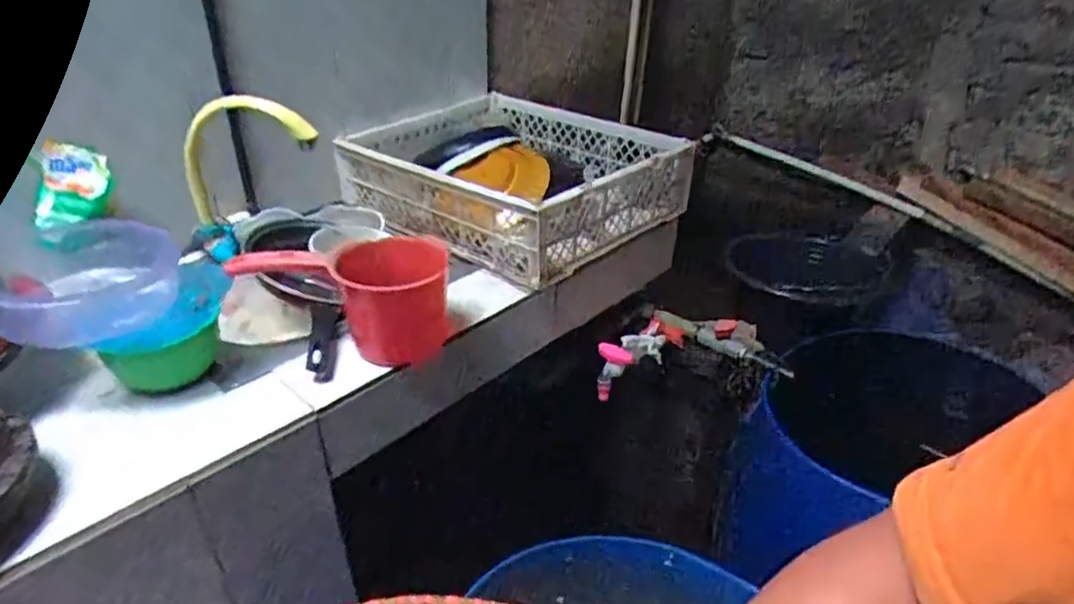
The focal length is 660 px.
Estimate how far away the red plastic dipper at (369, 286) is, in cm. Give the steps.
Edge pixels: (224, 272), (448, 272)
Actual span ≈ 27.3 cm
Apparent span = 448 − 224 = 224 px
Depth = focal length × actual span / apparent span = 660 × 27.3 / 224 = 80.4 cm
